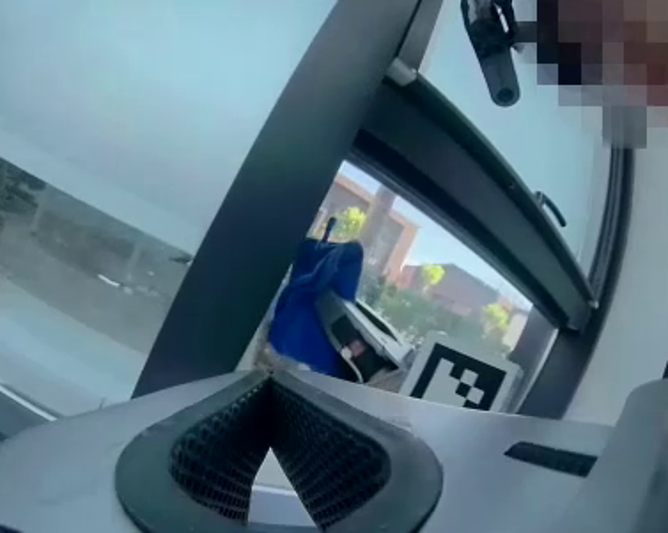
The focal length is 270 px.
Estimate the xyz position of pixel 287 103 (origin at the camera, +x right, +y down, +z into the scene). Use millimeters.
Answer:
(-33, -136, 198)

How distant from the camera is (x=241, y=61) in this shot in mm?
241

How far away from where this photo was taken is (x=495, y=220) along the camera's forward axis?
39.6 cm

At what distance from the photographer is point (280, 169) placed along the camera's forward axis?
20.8 cm

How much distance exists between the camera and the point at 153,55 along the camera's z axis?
0.665 ft

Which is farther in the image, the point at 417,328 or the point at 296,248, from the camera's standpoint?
the point at 417,328

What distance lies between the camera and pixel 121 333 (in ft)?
1.017

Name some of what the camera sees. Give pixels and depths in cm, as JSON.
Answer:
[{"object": "blue cloth", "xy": [316, 308], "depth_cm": 26.8}, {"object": "post", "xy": [310, 179], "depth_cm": 22.0}]

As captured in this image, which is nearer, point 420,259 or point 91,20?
point 91,20

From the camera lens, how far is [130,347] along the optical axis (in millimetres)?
322

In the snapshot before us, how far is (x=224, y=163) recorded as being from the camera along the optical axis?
275mm

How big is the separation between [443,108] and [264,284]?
0.299 meters

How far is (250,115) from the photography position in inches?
10.54

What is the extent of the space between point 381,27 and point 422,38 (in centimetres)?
9.1

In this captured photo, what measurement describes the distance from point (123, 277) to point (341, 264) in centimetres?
28.5

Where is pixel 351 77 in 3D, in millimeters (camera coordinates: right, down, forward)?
(24, -171, 216)

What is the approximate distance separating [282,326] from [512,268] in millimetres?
494

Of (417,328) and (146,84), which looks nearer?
(146,84)
